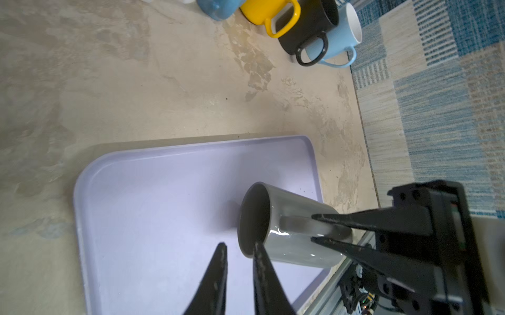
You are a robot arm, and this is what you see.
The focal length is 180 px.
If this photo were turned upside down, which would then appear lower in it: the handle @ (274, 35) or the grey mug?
the handle
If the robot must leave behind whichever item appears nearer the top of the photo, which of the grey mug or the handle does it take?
the grey mug
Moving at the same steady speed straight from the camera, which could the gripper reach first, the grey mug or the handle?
the grey mug
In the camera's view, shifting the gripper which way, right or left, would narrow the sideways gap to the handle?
right
